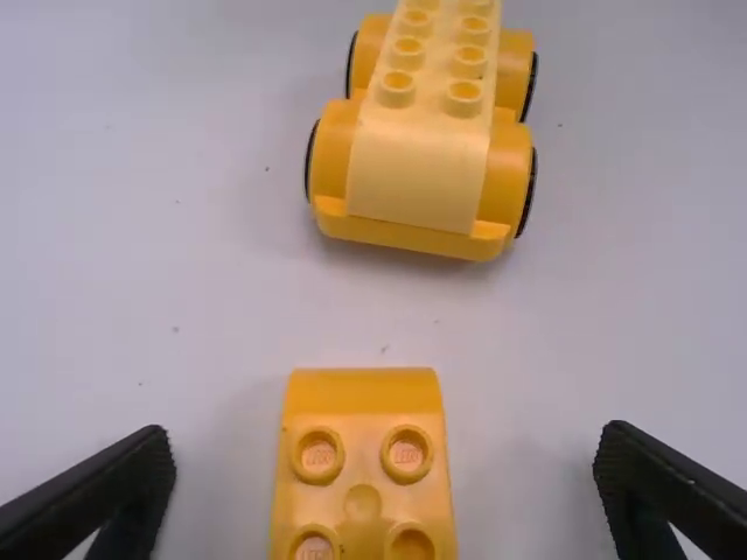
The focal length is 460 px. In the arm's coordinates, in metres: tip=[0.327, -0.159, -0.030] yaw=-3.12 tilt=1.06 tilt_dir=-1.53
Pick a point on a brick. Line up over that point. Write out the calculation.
Brick: pixel (361, 466)
Where the gripper would land: (385, 449)
Gap right in the picture ≈ -0.004 m
Gap up in the picture ≈ -0.005 m
Picture right, in the arm's axes = (cos(yaw), sin(yaw)) = (cos(-3.12), sin(-3.12)) = (-1.000, -0.022)
Picture up, in the arm's axes = (-sin(yaw), cos(yaw)) = (0.022, -1.000)
Move = gap right · picture right + gap up · picture up = -0.004 · (-1.000, -0.022) + (-0.005) · (0.022, -1.000) = (0.004, 0.005) m
New position = tip + move = (0.327, -0.159) + (0.004, 0.005) = (0.331, -0.154) m
Distance to move = √(0.004² + 0.005²) = 0.006 m
Lined up already (within 0.02 m)? 0.006 < 0.02, so yes
